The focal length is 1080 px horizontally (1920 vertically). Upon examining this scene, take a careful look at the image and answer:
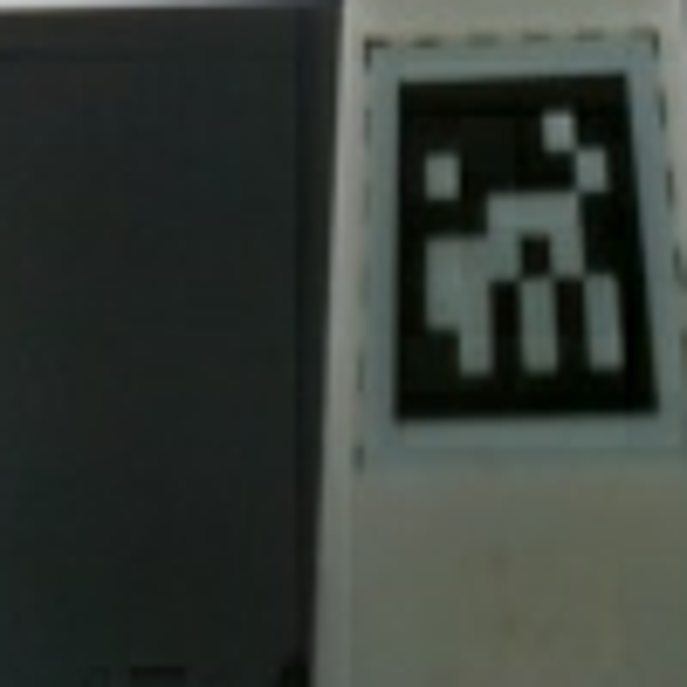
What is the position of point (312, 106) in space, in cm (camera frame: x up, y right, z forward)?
(3.1, -0.7, 25.3)

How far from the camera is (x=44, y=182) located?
0.859 ft

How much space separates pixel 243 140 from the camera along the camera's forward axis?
25.8cm

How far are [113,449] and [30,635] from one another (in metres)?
0.054

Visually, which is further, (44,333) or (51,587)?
(51,587)

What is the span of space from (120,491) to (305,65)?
0.319 feet

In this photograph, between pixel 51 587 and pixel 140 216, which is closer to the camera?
pixel 140 216

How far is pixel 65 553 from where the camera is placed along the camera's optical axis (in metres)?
0.317

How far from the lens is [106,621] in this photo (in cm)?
33.0

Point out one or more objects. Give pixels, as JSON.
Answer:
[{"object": "held leg", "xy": [518, 285]}]

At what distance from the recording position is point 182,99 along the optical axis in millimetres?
252

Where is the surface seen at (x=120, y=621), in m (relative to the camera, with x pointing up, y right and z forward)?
(-0.045, -0.064, 0.331)

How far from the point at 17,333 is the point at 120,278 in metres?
0.028

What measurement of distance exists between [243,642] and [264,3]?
0.437 feet

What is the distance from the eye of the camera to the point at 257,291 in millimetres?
277

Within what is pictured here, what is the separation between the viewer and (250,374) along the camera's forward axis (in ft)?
0.949

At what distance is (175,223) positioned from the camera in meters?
0.267
